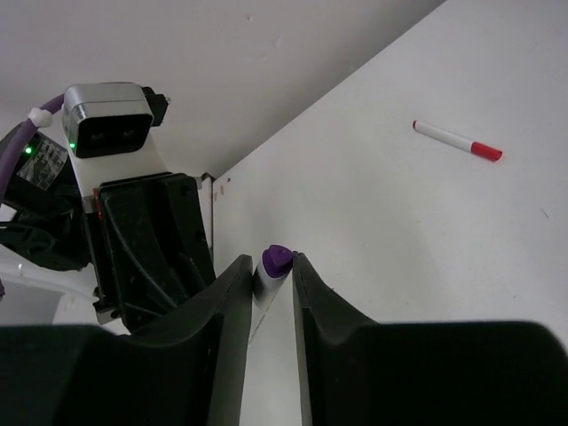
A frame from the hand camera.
Does the gap between the lens and the surface at (301, 169) exceed 0.2 metres? (yes/no) Yes
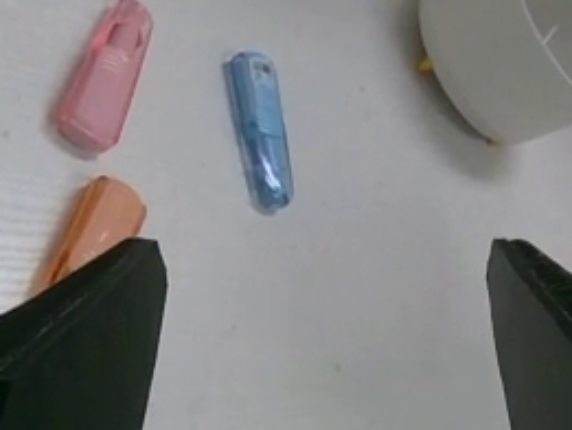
Does the gap between the lens and the surface at (435, 406) exceed 0.9 metres? (yes/no) No
